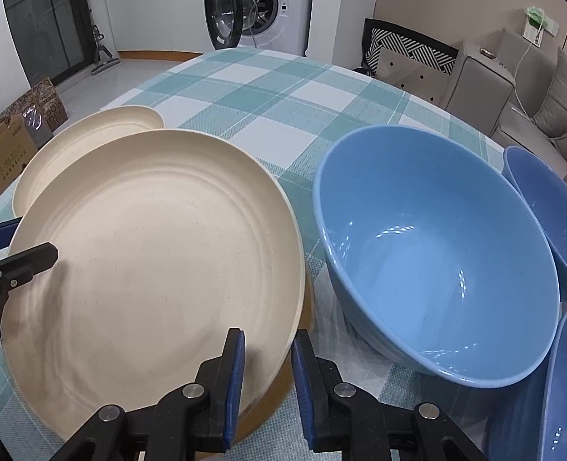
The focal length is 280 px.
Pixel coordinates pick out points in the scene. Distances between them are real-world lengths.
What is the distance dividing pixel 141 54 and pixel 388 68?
1834mm

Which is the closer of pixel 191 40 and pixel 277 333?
pixel 277 333

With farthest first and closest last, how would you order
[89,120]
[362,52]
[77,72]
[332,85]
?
[77,72]
[362,52]
[332,85]
[89,120]

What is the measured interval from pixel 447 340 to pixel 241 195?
0.535 feet

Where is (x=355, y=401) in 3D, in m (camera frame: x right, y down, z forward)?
(0.021, 0.047, 0.066)

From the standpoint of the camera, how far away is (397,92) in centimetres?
41.6

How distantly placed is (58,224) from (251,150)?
7.61 inches

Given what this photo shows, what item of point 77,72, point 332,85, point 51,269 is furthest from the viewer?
point 77,72

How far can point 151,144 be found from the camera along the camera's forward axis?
16.8cm

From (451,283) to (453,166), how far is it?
87mm

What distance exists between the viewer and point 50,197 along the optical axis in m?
0.145

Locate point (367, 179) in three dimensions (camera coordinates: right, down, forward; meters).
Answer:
(0.055, -0.035, 0.176)

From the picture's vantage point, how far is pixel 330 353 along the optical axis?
16.3 cm

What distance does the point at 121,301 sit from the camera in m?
0.139

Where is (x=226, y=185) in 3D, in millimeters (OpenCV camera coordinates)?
(-34, -28, 167)

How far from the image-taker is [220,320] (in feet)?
0.444

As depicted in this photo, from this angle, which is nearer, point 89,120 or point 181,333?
point 181,333

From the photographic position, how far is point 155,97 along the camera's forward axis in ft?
1.179

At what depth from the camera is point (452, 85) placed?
727 millimetres

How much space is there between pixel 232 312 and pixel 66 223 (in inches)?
5.48

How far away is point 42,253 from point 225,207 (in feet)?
0.406

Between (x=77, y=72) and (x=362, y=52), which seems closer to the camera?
(x=362, y=52)

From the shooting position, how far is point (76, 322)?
0.130 m
